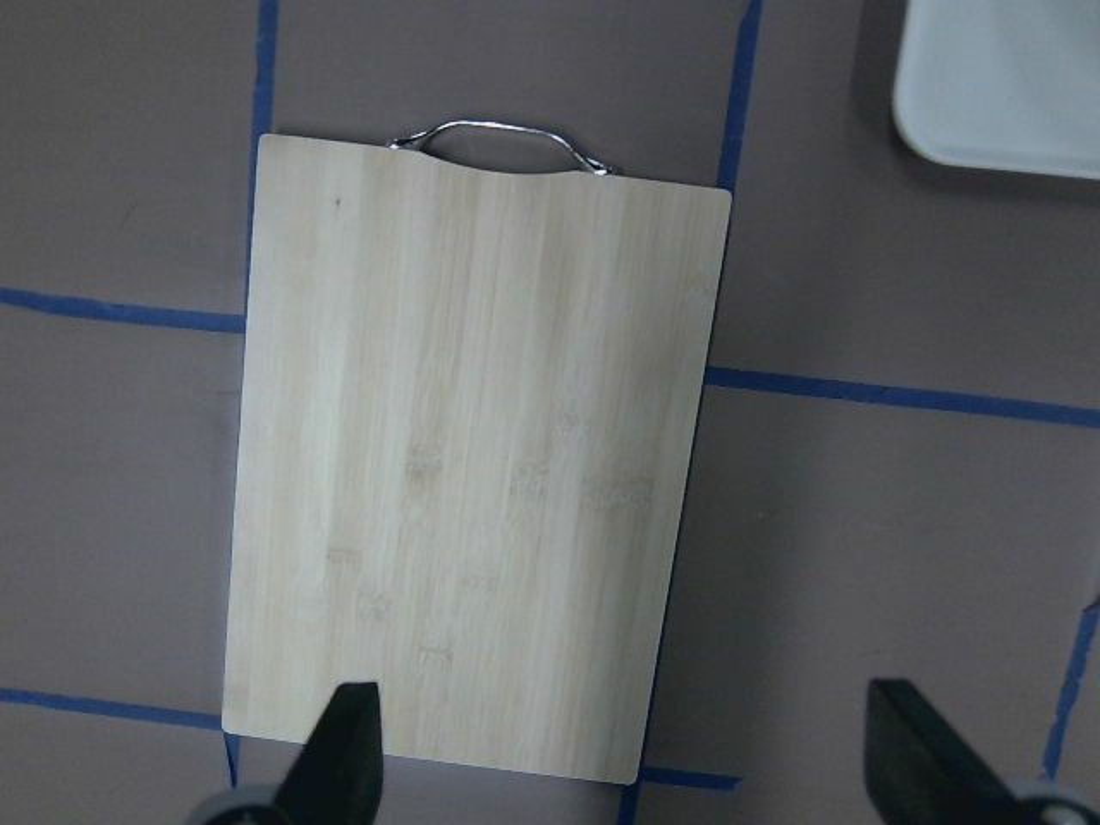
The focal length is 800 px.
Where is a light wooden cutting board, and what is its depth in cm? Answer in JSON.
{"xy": [475, 344], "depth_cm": 41.9}
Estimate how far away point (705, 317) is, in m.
0.414
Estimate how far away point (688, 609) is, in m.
0.449
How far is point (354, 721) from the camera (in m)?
0.131
